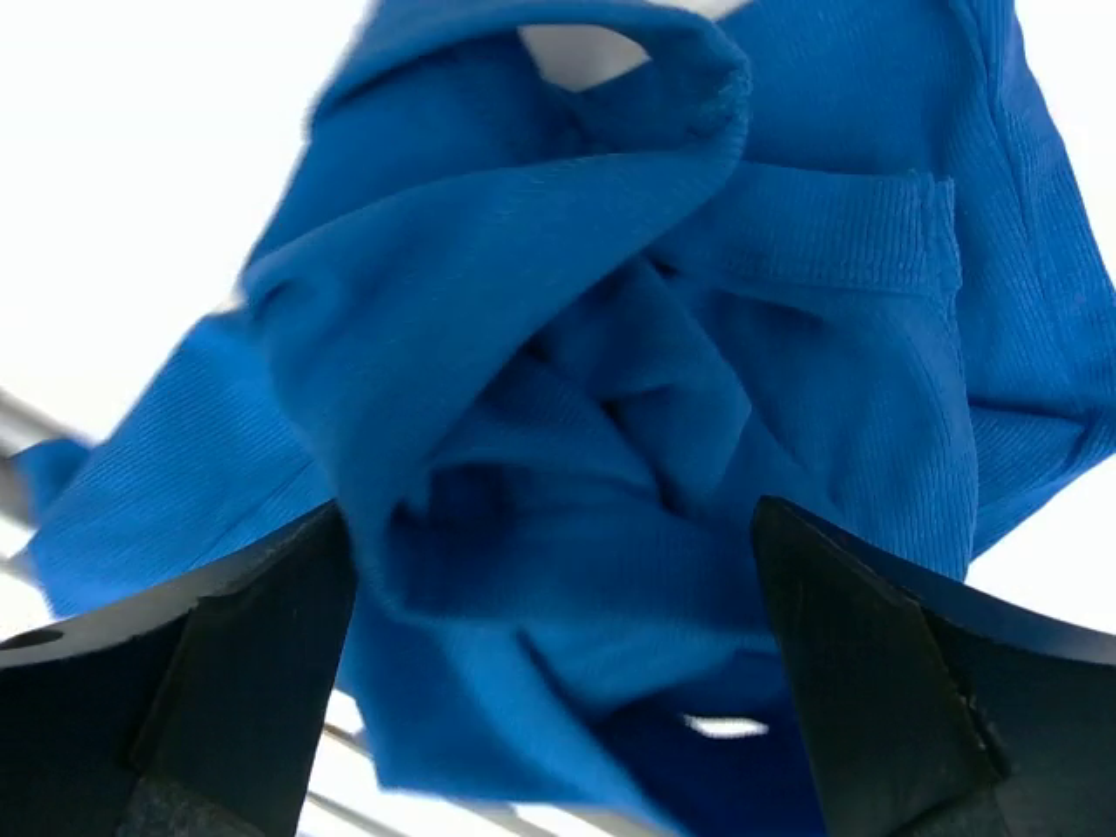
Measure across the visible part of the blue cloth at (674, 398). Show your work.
Physical span: about 16.5 cm
Edge pixels: (305, 155), (934, 569)
Span in the image = sqrt((934 - 305)^2 + (569 - 155)^2) = 753 px
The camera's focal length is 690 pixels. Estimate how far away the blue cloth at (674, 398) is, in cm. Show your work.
Distance from the camera = focal length * physical span / span in the image = 690 * 16.5 / 753 = 15.1 cm
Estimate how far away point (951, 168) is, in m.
0.16
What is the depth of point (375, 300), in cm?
12.1
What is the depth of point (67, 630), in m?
0.08
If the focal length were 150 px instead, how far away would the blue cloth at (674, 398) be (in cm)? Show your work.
Distance from the camera = focal length * physical span / span in the image = 150 * 16.5 / 753 = 3.3 cm
